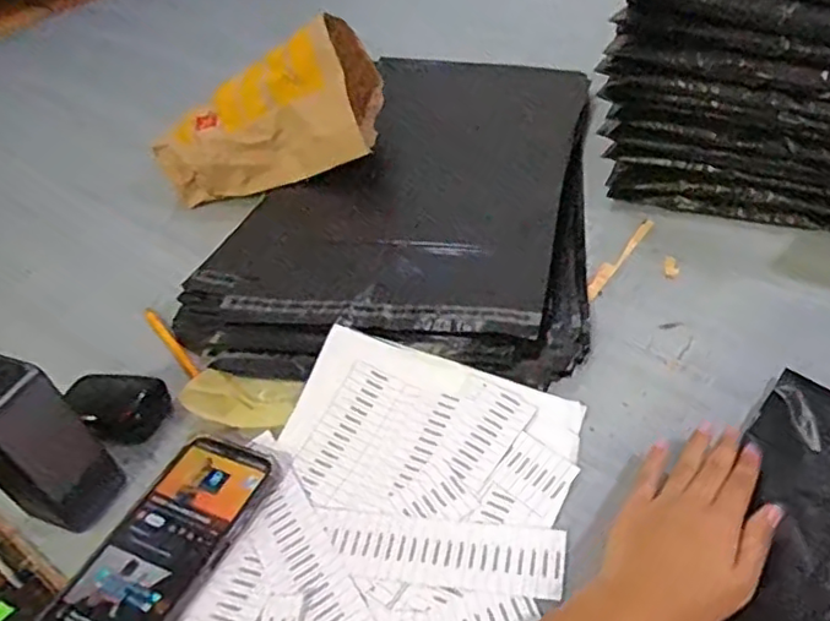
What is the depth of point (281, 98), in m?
0.694
